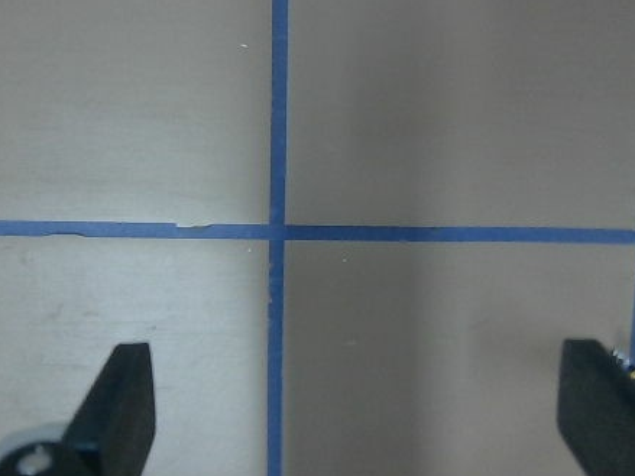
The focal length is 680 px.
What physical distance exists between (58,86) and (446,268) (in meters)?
0.266

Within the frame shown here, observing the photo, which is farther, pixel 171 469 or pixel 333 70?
pixel 171 469

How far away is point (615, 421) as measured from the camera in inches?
4.75

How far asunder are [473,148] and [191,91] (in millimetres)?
178

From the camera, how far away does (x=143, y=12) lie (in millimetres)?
394

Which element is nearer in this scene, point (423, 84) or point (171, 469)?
point (423, 84)

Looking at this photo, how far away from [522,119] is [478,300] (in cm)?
11.9

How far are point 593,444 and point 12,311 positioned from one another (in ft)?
1.269

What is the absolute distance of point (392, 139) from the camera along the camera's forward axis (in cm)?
41.8

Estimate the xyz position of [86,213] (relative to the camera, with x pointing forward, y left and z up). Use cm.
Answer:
(41.8, 14.4, 1.5)

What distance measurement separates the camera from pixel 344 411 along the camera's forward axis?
455 mm

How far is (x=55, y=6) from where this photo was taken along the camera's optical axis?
1.282 feet

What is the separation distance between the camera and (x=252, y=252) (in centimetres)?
42.9

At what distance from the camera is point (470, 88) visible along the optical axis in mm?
413

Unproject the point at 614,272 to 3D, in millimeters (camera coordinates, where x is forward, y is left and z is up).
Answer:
(443, -192, -22)

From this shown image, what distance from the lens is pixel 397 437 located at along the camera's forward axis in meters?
0.460

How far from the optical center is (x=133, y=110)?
0.406m

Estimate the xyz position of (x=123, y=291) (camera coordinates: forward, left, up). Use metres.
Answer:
(0.430, 0.123, -0.034)

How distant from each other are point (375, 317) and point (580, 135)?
0.568 feet

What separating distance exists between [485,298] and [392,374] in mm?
78
